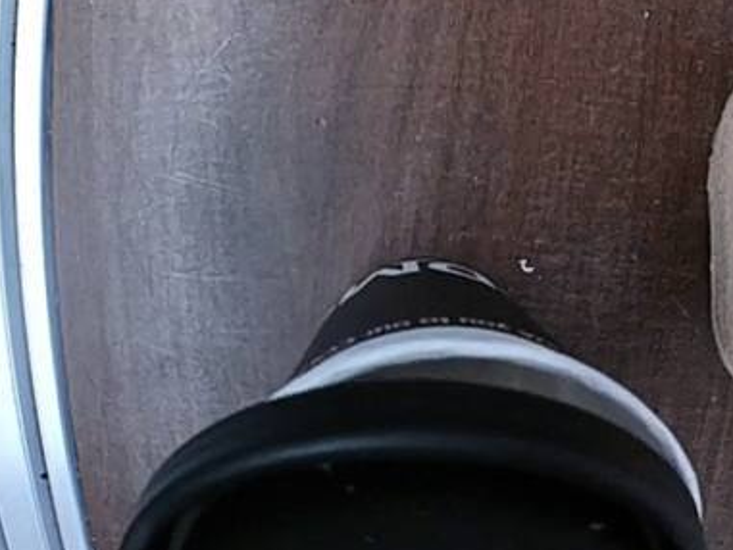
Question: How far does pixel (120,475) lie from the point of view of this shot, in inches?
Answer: roughly 9 in

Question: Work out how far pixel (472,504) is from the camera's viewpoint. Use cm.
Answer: roughly 6 cm

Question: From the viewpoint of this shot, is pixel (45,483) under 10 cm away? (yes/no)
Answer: no

